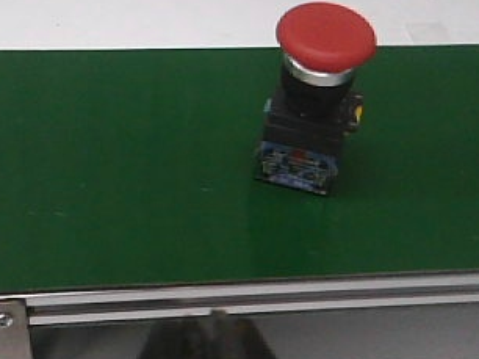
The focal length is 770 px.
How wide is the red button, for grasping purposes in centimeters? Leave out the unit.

3.5

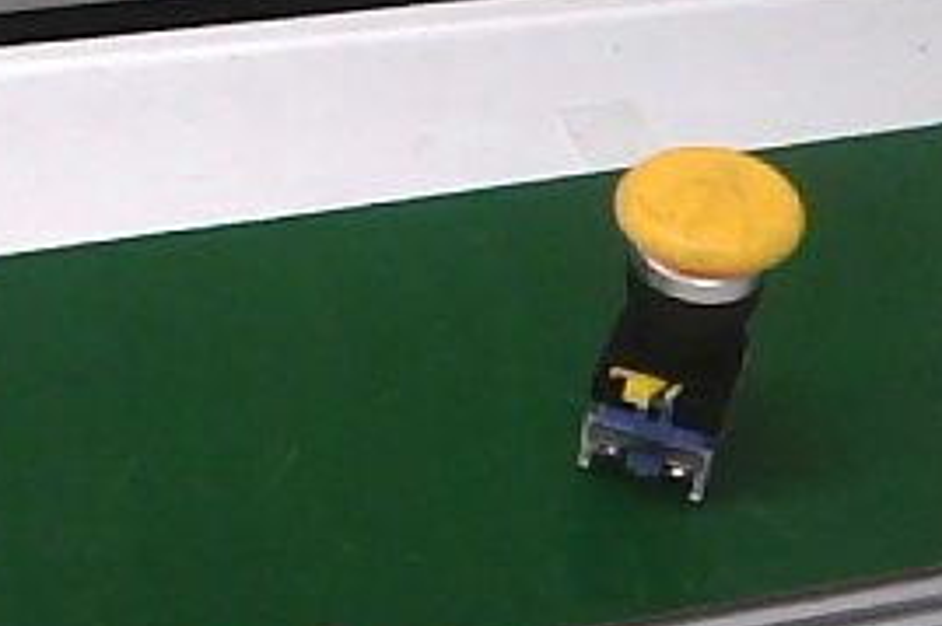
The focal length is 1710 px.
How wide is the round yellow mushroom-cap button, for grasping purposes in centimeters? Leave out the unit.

3.7

